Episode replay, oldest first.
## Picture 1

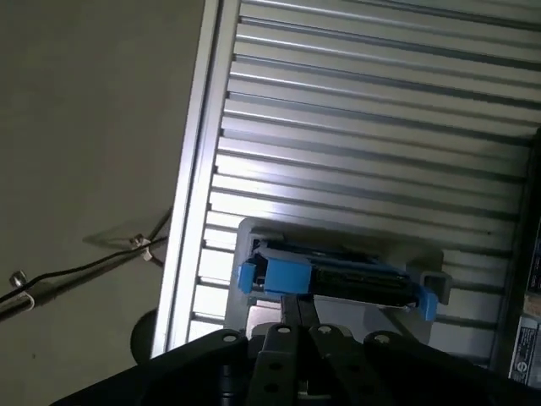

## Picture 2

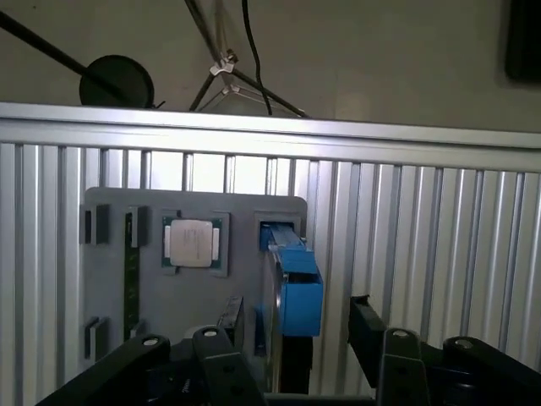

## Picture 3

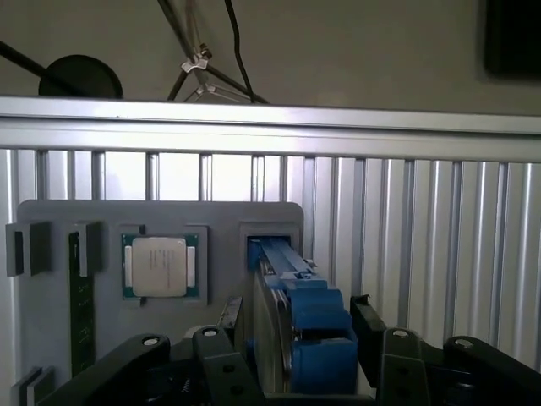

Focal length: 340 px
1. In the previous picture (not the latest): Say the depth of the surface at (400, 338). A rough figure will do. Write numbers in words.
eleven centimetres
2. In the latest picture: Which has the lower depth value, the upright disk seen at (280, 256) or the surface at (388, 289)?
the upright disk seen at (280, 256)
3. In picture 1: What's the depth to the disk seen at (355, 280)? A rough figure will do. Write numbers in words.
twenty centimetres
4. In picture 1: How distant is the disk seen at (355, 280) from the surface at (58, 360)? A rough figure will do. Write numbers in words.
one hundred forty-one centimetres
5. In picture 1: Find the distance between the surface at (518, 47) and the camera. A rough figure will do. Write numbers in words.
thirty-five centimetres
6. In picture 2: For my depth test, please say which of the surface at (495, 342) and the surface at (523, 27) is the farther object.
the surface at (523, 27)
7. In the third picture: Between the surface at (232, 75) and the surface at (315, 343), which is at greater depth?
the surface at (232, 75)
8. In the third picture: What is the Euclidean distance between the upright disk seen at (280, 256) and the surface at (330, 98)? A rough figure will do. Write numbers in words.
one hundred centimetres
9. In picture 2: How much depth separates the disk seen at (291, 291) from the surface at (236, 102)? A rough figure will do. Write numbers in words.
ninety-two centimetres
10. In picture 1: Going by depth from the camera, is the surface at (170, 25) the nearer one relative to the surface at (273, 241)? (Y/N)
N
